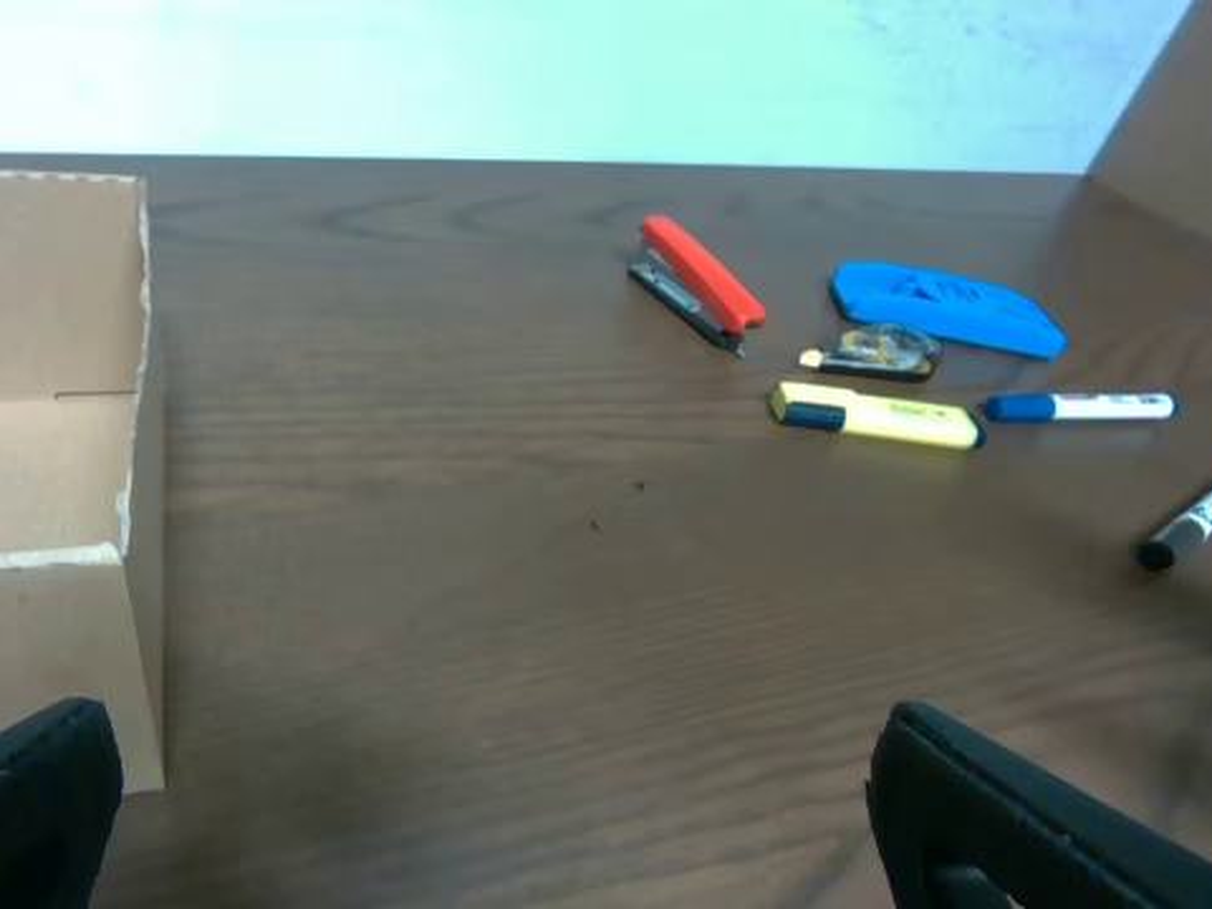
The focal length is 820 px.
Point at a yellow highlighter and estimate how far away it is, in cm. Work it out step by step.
Pixel: (826, 407)
Edges: (770, 400), (980, 429)
Size in the image = sqrt((980 - 770)^2 + (429 - 400)^2) = 212 px
Real size ≈ 11.5 cm
Distance from the camera = focal length * real size / size in the image = 820 * 11.5 / 212 = 44.5 cm
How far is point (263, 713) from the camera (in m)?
0.256
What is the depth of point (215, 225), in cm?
49.0
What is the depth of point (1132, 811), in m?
0.283
